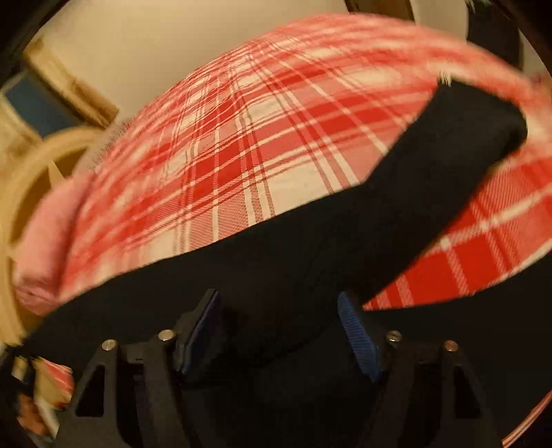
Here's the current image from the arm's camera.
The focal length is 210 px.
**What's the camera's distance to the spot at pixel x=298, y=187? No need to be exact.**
Approximately 17 centimetres.

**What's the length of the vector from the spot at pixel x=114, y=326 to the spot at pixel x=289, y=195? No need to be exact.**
Approximately 25 centimetres.

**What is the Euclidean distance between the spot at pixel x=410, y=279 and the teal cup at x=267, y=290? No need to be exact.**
I can't find the teal cup in this picture.

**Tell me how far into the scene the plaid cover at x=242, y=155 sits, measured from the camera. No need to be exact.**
Approximately 22 centimetres.

